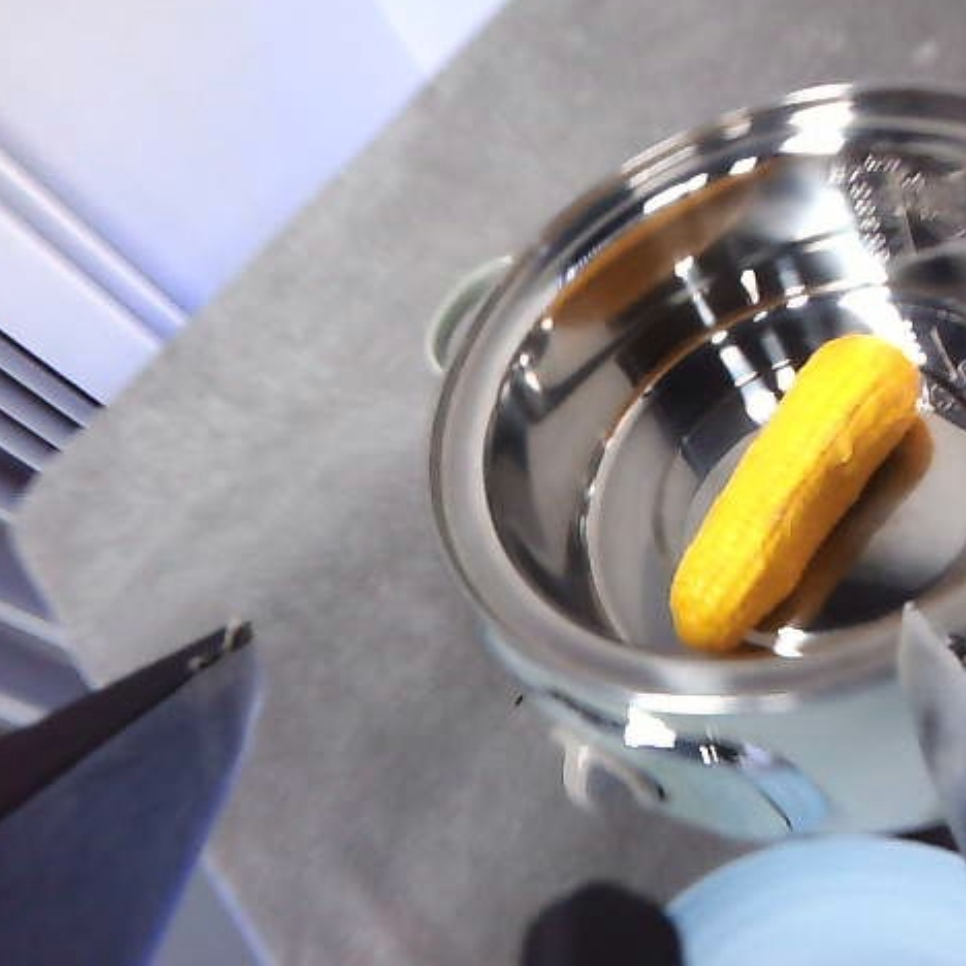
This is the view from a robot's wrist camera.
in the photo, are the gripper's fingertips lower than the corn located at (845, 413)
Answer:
Yes.
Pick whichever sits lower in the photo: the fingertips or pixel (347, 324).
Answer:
The fingertips are lower in the photo.
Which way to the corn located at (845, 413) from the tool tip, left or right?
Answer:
For alignment with the corn located at (845, 413), the direction of travel is right.
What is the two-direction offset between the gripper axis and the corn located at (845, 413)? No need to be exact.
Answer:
Aligning the claw with the corn located at (845, 413) in the gripper's own frame takes 9 centimeters to the right and 3 centimeters down.
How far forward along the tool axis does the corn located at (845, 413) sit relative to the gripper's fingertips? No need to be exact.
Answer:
For the fingertips to be even with the corn located at (845, 413), the arm must advance 20 centimeters.
